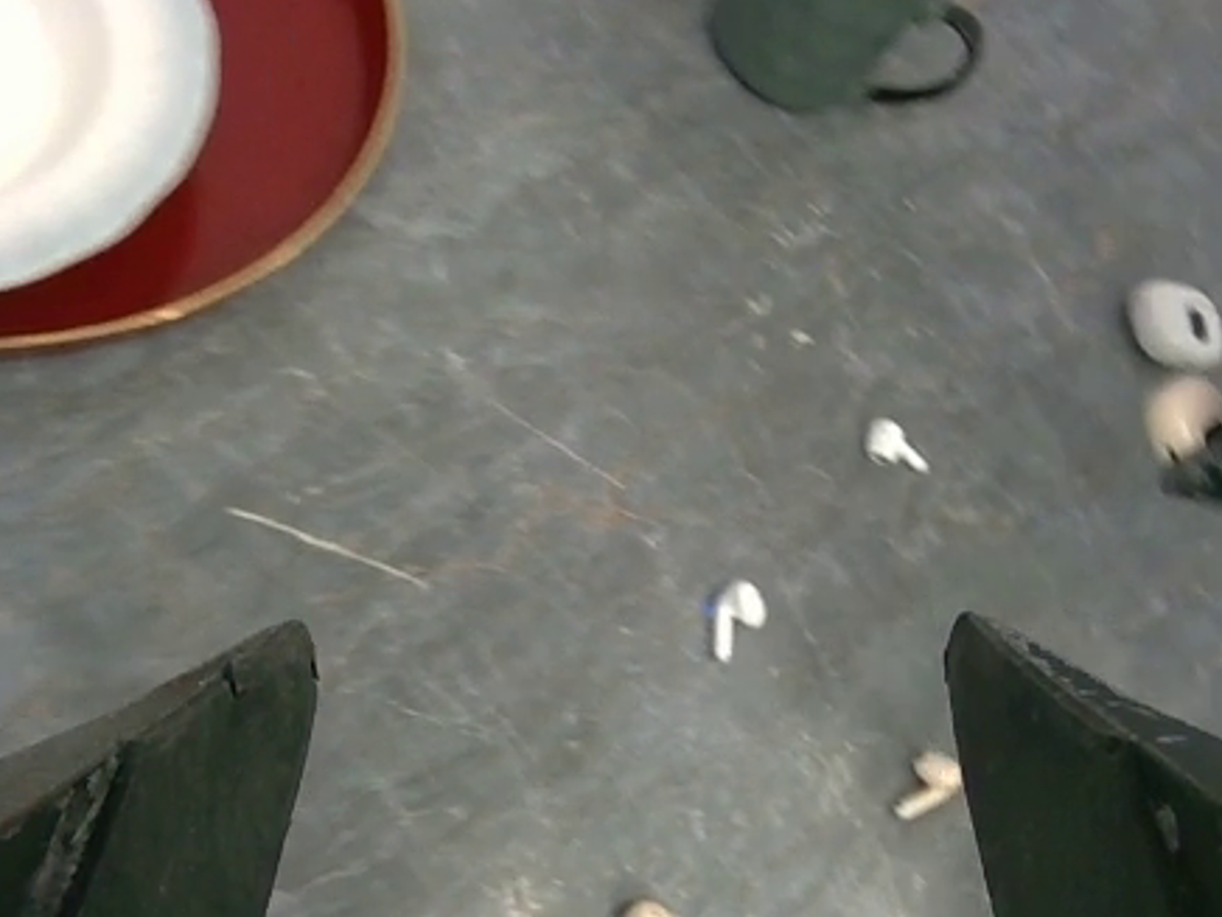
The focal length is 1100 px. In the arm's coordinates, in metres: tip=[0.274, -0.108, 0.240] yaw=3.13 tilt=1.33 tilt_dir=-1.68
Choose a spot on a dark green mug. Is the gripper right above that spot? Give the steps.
Dark green mug: pixel (802, 4)
Spot straight below the gripper: (367, 841)
Gap right in the image ≈ 0.144 m
Gap up in the image ≈ 0.356 m
Image right, in the arm's axes = (cos(yaw), sin(yaw)) = (cos(3.13), sin(3.13)) = (-1.000, 0.012)
Image up, in the arm's axes = (-sin(yaw), cos(yaw)) = (-0.012, -1.000)
Move = gap right × image right + gap up × image up = 0.144 × (-1.000, 0.012) + 0.356 × (-0.012, -1.000) = (-0.148, -0.354) m
New position = tip + move = (0.274, -0.108) + (-0.148, -0.354) = (0.126, -0.462) m
Length of the move = √((-0.148)² + (-0.354)²) = 0.384 m
Lined up (within 0.02 m)? 0.384 ≥ 0.02, so no
